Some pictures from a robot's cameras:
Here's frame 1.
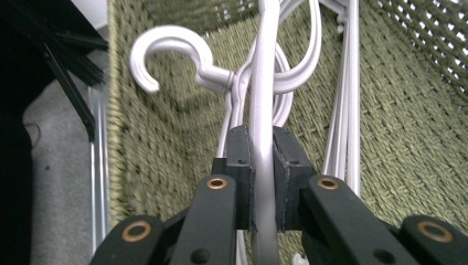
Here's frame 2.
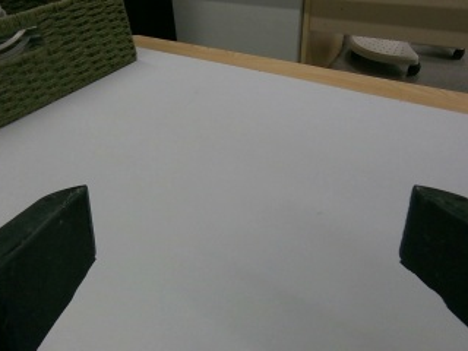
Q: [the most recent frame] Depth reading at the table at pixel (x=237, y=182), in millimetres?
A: Roughly 307mm.
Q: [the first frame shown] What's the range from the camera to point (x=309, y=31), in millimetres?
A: Looks like 274mm.
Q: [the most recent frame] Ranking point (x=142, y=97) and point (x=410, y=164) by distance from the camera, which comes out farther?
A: Point (x=142, y=97), I'd say.
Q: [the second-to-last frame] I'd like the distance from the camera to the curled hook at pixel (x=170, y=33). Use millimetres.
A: It's about 195mm away.
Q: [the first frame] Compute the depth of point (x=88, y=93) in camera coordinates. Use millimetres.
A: Estimated at 1181mm.
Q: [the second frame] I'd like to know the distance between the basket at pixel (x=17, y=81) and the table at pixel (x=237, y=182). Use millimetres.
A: About 332mm.
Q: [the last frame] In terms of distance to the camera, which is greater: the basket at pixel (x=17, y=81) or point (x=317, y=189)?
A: The basket at pixel (x=17, y=81) is deeper.
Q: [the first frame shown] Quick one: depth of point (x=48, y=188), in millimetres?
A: Roughly 997mm from the viewpoint.
